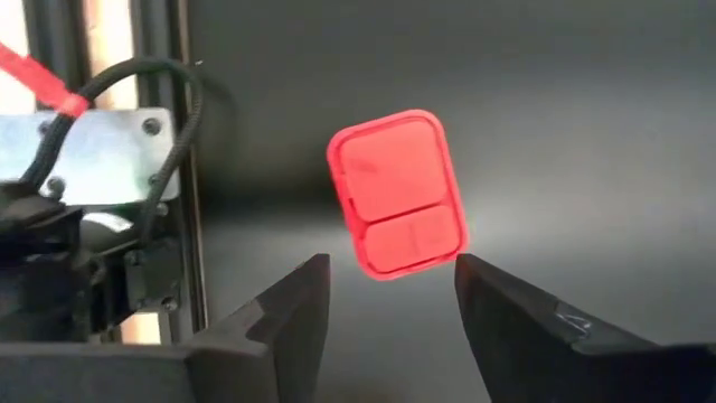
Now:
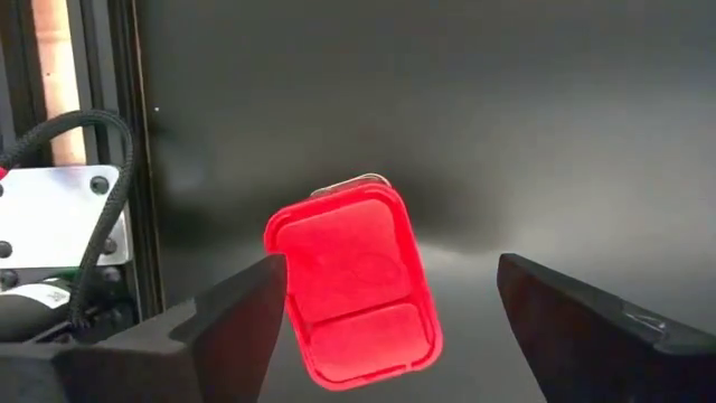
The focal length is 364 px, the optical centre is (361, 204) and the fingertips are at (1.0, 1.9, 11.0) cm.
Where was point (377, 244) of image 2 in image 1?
[421, 157]
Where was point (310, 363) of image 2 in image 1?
[363, 256]
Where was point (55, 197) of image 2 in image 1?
[109, 137]
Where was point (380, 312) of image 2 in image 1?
[421, 214]
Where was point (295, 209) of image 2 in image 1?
[356, 129]
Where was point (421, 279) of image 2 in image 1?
[452, 187]
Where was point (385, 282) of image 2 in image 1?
[426, 187]
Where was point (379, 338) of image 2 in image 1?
[419, 235]
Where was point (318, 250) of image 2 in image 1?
[375, 160]
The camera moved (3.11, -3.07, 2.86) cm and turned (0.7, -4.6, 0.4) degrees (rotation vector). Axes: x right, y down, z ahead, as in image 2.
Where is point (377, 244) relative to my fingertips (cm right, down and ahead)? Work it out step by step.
Same point in image 1: (421, 157)
Lens distortion: small
Corrected for the turn = (421, 157) rotated by (-0.7, 4.6, -0.4) degrees = (451, 160)
Parallax in y = 160 - 244 = -84 px
Pixels from centre = 160 - 204 = -44 px
Depth = (focal length * move down - pixels from centre * move ahead) / parallax = (364 * (-3.07) - (-44) * 2.86) / (-84) = (-1117.48 - (-125.84)) / (-84) = -991.64 / (-84) = 11.8 cm
Right of the camera = (x - centre x) * depth / focal length = (377 - 361) * 11.8 / 364 = 0.5 cm
Down from the camera = (y - centre y) * depth / focal length = (244 - 204) * 11.8 / 364 = 1.3 cm
Offset = (right, down, depth) - fingertips = (0.5, 1.3, 11.8) - (1.0, 1.9, 11.0) = (-0.5, -0.6, 0.8) cm
Would closing now pinch that exact spot? maybe
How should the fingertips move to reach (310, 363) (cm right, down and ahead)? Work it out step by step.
Same point in image 1: (363, 256)
Lens distortion: small
Corrected for the turn = (363, 256) rotated by (-0.7, 4.6, -0.4) degrees = (393, 261)
Parallax in y = 261 - 363 = -102 px
Pixels from centre = 261 - 204 = 57 px
Depth = (focal length * move down - pixels from centre * move ahead) / parallax = (364 * (-3.07) - 57 * 2.86) / (-102) = (-1117.48 - 163.02) / (-102) = -1280.5 / (-102) = 12.6 cm
Right of the camera = (x - centre x) * depth / focal length = (310 - 361) * 12.6 / 364 = -1.8 cm
Down from the camera = (y - centre y) * depth / focal length = (363 - 204) * 12.6 / 364 = 5.5 cm
Offset = (right, down, depth) - fingertips = (-1.8, 5.5, 12.6) - (1.0, 1.9, 11.0) = (-2.8, 3.6, 1.6) cm
Would closing now pinch that exact spot? no
